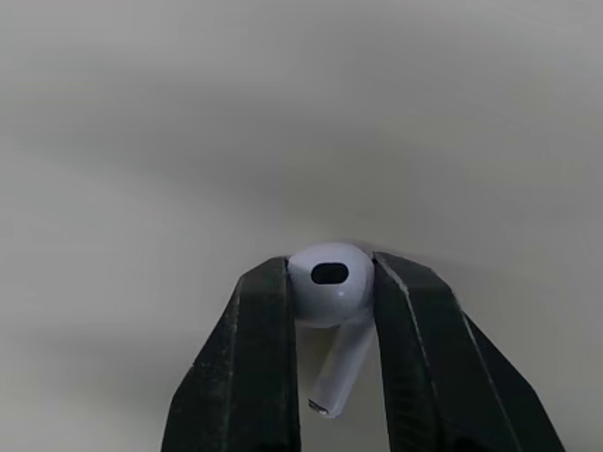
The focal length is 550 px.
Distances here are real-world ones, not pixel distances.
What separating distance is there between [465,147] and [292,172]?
1.31 inches

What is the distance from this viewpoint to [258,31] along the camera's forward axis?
101 millimetres

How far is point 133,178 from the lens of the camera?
10.3 cm

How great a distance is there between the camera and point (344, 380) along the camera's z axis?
0.100 m

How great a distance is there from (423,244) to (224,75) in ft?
0.161

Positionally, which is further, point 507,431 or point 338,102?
point 338,102

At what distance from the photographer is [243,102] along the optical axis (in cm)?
10.2

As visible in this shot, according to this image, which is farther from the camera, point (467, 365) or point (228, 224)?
point (228, 224)

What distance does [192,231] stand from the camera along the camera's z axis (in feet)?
0.343

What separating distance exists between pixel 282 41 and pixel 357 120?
20 mm

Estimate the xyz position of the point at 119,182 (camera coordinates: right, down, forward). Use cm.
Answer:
(-3.4, -0.8, 10.2)

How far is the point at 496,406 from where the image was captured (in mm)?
65

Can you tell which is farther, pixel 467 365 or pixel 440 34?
pixel 440 34

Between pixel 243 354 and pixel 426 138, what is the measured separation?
2.24 inches

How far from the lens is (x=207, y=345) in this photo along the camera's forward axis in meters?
0.073

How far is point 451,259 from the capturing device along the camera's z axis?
0.107 m

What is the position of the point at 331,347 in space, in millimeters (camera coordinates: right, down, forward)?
(5, 22, 102)

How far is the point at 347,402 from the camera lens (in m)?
0.104

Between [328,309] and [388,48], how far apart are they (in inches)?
1.94

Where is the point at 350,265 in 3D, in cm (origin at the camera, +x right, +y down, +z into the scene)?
(0.8, 0.7, 9.4)

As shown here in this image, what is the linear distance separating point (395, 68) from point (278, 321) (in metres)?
0.055
